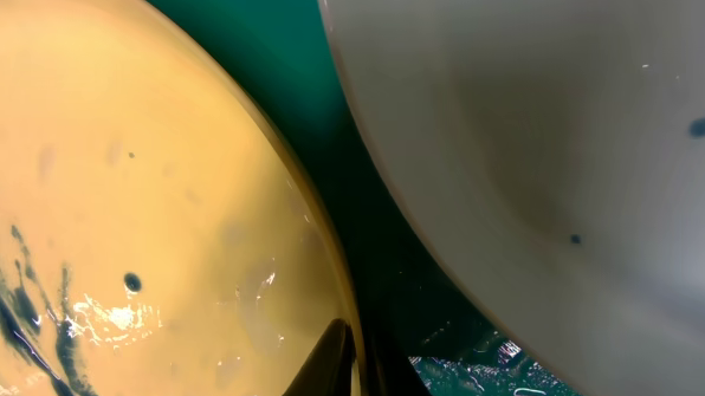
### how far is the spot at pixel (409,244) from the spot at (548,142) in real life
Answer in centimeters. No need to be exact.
4

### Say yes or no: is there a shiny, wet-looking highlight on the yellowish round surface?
Yes, a bright highlight shows on it.

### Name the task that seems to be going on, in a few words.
Possibly washing dishes

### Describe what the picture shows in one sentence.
A close view shows a yellowish plate-like dish with dark marks at left, a greyish-white one with dark spots at right, dark green between them, and black gripper tips at the bottom.

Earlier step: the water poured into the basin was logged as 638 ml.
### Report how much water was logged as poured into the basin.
638 ml

